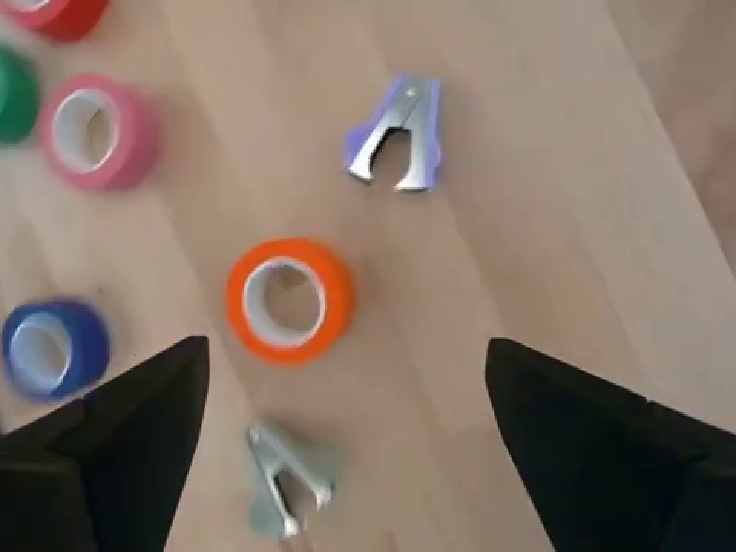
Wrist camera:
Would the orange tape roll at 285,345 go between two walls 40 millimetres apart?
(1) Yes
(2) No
(2) No

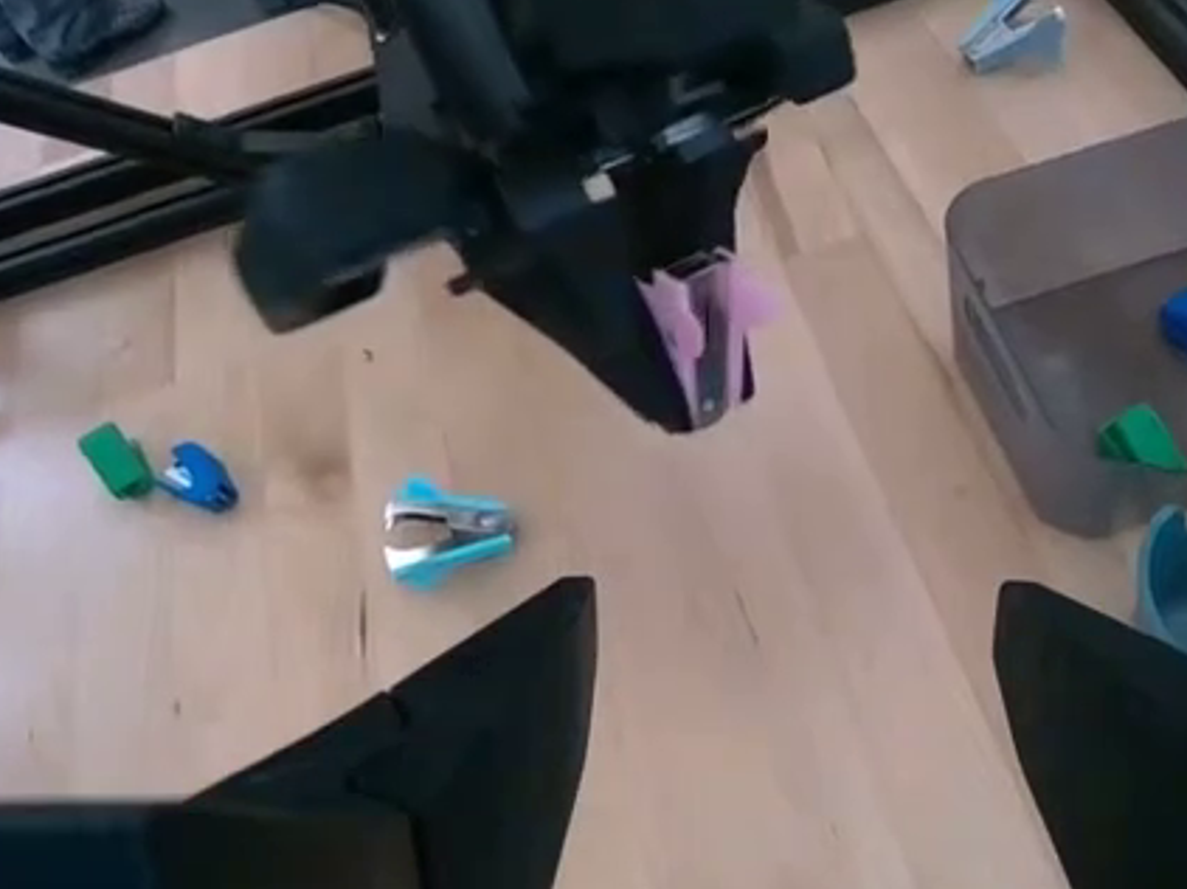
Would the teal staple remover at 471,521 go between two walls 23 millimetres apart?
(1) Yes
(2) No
(2) No

